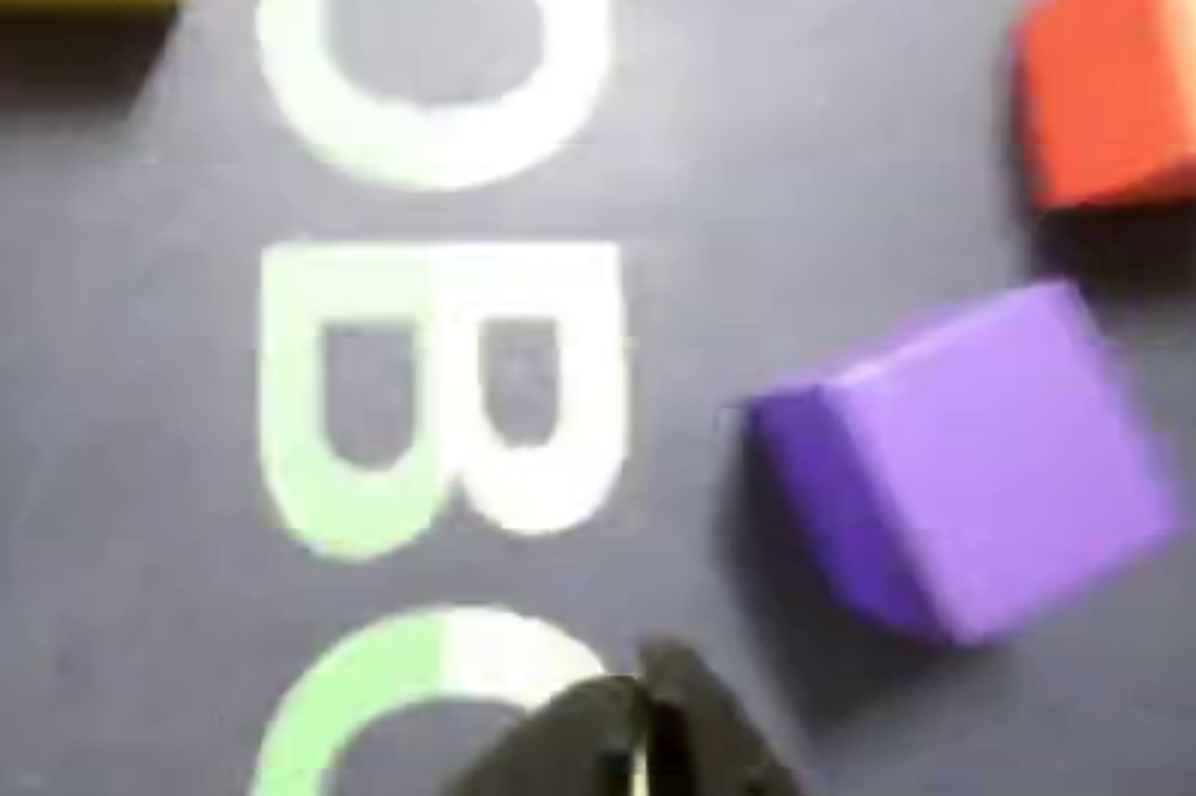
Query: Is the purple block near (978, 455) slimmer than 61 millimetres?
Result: Yes.
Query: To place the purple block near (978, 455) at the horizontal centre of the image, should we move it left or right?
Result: Left.
